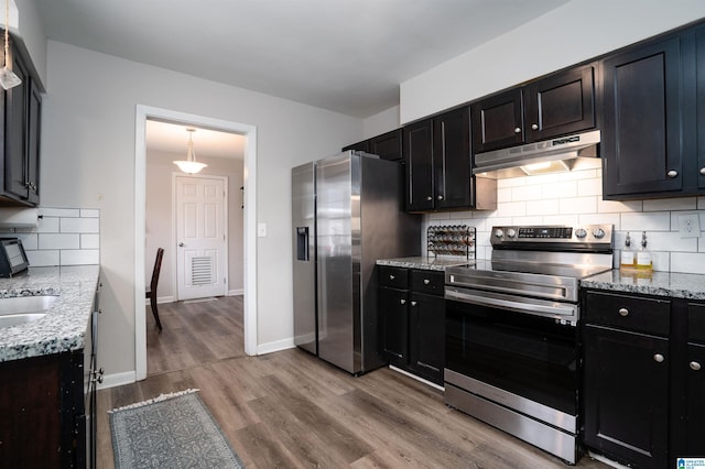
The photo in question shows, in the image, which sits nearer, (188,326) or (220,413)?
(220,413)

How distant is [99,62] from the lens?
2.64 m

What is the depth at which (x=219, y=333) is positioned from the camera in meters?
3.99

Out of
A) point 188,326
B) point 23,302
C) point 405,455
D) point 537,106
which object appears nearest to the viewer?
point 23,302

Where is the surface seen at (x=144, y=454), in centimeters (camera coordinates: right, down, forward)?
(-107, 114, 182)

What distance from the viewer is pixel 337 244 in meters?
2.93

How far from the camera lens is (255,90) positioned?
336 cm

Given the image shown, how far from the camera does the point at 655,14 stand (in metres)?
1.79

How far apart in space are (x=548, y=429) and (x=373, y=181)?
1999 millimetres

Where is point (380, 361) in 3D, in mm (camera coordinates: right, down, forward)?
(234, 1058, 2934)

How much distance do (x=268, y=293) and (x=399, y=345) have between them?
1.38 metres

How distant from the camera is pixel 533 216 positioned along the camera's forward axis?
2518 millimetres

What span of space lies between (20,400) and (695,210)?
9.16 feet

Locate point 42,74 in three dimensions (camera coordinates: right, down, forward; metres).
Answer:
(-2.04, -1.05, 2.32)

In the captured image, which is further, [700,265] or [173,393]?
[173,393]

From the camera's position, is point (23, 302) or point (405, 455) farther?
point (405, 455)

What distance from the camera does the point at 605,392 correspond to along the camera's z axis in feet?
5.46

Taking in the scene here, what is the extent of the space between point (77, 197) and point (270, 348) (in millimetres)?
1995

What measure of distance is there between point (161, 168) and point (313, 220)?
3.78 metres

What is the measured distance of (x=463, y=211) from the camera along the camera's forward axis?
300 cm

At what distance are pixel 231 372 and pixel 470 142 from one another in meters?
2.60

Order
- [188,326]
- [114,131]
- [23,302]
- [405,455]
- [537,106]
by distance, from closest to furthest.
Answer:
[23,302] → [405,455] → [537,106] → [114,131] → [188,326]

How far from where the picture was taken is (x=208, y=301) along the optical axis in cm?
581
